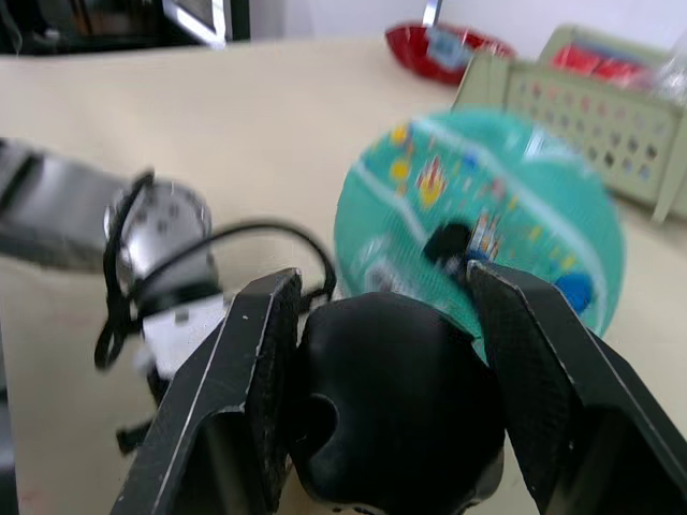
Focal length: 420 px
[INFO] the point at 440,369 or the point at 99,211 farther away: the point at 99,211
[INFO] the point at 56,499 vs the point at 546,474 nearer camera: the point at 546,474
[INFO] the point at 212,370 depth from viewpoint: 62 mm
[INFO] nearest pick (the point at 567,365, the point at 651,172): the point at 567,365
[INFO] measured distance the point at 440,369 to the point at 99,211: 227 mm
